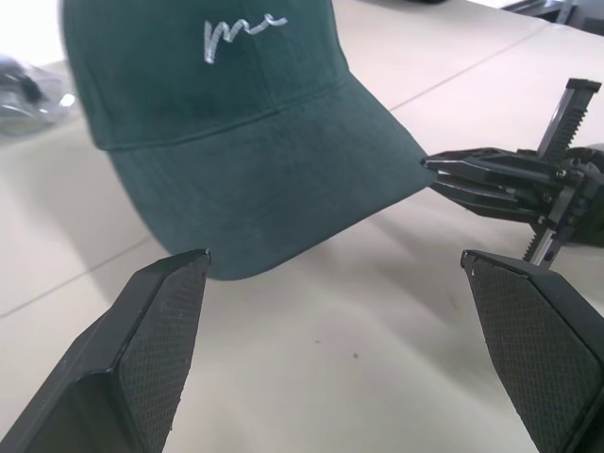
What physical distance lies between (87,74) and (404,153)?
18.3 cm

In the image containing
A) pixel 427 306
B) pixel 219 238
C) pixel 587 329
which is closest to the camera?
pixel 587 329

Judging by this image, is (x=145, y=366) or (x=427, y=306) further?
(x=427, y=306)

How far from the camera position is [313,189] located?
201 millimetres

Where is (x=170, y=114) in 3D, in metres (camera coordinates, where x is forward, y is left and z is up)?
(0.206, 0.073, 0.065)

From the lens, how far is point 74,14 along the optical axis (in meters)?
0.190

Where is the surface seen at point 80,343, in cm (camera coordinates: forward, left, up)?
(6.2, 3.7, -1.9)

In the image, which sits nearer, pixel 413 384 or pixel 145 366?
pixel 145 366

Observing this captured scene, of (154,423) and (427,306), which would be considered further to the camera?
(427,306)

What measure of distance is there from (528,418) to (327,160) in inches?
6.32

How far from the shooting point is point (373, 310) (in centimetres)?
23.4

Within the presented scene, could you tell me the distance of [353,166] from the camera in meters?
0.208

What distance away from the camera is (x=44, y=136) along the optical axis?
388mm

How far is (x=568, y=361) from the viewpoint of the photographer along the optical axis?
0.063m

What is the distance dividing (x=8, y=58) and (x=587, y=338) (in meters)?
0.493

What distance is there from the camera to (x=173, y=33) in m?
0.185

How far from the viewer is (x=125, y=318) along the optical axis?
65 millimetres

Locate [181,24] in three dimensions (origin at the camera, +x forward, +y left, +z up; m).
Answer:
(0.183, 0.060, 0.104)

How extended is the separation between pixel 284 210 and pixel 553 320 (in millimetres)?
141

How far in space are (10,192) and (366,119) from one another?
1.025 feet

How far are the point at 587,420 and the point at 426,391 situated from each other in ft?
0.490

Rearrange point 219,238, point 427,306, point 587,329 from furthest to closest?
1. point 427,306
2. point 219,238
3. point 587,329

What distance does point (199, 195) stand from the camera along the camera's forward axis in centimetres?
20.3
